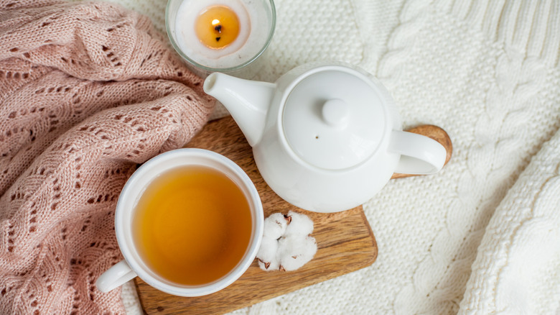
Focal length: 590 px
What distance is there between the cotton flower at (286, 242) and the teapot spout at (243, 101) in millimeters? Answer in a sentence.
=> The vector from the cotton flower at (286, 242) to the teapot spout at (243, 101) has a length of 125 mm.
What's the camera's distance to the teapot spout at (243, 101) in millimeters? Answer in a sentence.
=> The teapot spout at (243, 101) appears at a camera distance of 427 mm.
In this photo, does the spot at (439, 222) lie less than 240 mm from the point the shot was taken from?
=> No
